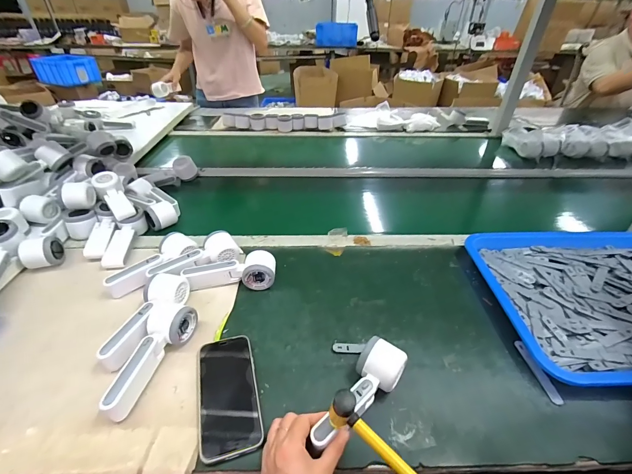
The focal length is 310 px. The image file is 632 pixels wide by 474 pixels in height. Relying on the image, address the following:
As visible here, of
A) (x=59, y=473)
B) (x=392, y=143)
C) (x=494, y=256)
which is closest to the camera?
(x=59, y=473)

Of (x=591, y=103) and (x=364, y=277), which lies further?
(x=591, y=103)

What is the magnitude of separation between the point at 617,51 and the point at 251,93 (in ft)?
6.368

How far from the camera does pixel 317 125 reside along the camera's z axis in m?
1.311

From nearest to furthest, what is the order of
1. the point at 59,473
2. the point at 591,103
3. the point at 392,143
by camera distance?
the point at 59,473, the point at 392,143, the point at 591,103

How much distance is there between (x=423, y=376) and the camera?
460mm

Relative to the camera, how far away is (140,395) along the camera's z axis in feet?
1.417

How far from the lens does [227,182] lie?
6.077ft

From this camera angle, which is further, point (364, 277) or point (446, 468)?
point (364, 277)

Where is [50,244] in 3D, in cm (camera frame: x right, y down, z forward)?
(-52.5, 1.5, 61.6)

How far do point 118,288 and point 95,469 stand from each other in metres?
0.289

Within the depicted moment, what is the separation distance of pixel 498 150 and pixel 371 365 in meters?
1.177

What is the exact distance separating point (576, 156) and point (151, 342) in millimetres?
1425

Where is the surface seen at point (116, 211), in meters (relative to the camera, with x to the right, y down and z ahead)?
(-0.435, -0.056, 0.681)

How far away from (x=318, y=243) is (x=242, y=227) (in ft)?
4.579

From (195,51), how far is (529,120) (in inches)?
64.28

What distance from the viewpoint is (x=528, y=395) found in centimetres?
44.1

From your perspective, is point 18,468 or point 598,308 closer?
point 18,468

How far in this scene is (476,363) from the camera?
48.0 cm

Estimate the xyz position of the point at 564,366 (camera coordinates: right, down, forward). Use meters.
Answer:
(0.359, 0.188, 0.452)

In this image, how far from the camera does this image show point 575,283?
57.5 centimetres

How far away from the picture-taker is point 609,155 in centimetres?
112.2

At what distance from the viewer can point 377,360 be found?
1.405 ft
